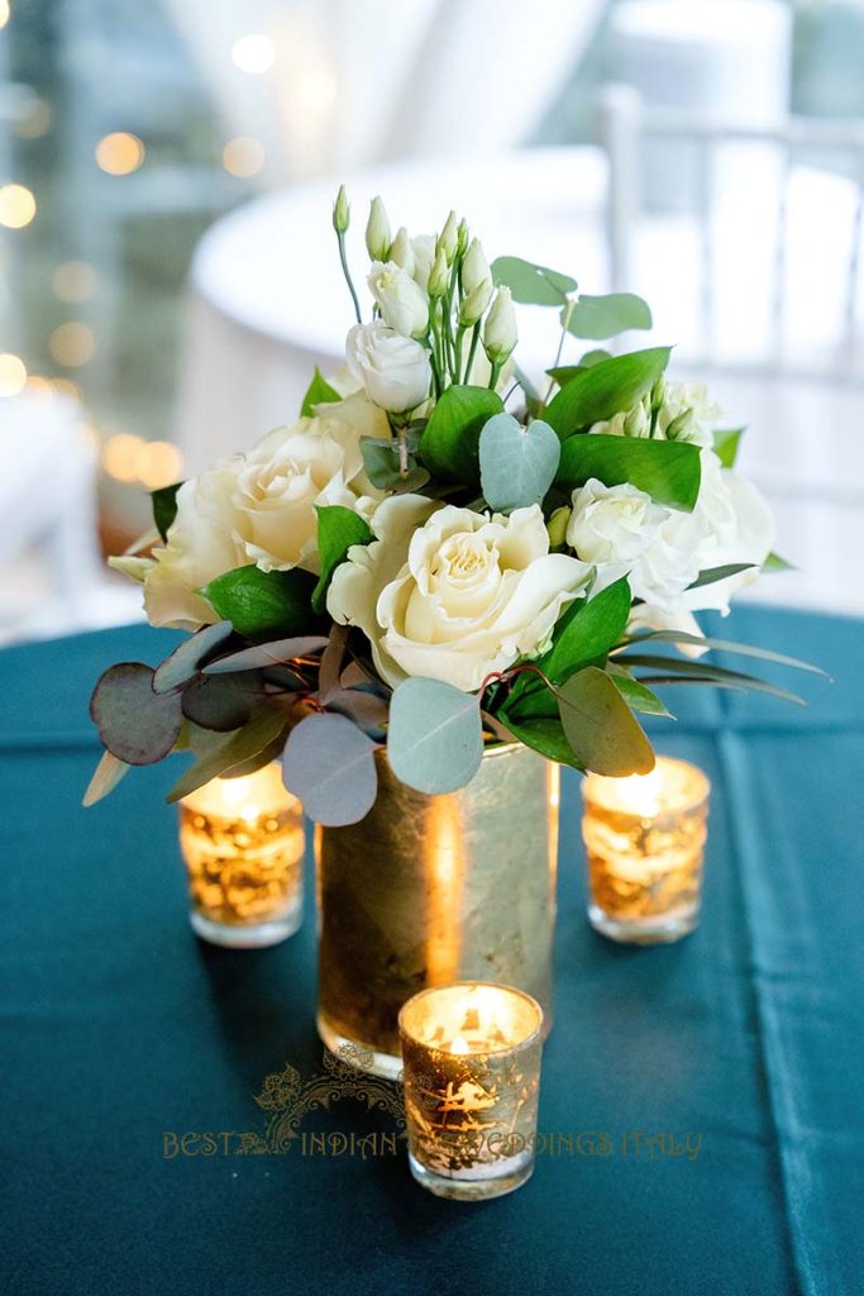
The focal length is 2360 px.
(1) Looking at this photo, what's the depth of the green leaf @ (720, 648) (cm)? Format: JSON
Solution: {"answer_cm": 96.1}
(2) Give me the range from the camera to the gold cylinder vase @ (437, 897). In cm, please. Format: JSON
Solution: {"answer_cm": 96.2}
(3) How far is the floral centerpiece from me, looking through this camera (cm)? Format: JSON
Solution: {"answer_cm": 88.0}
